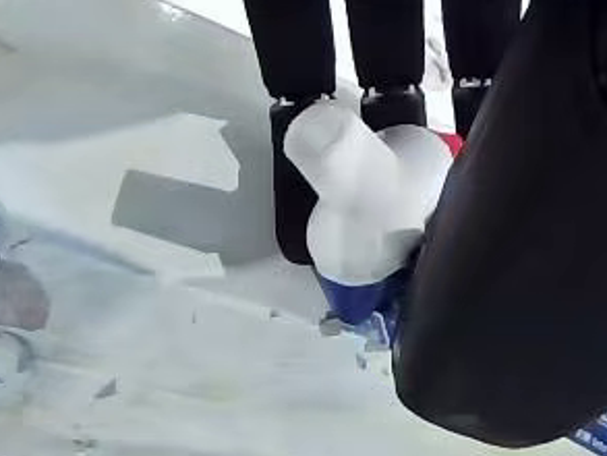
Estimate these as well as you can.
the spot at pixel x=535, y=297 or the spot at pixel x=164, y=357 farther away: the spot at pixel x=164, y=357
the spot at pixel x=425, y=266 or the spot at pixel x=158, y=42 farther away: the spot at pixel x=158, y=42
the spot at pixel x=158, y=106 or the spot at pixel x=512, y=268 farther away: the spot at pixel x=158, y=106
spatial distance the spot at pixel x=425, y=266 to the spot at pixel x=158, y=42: 12.4 centimeters
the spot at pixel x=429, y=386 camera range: 7.9 centimeters
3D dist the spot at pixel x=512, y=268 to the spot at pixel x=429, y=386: 2.6 centimeters
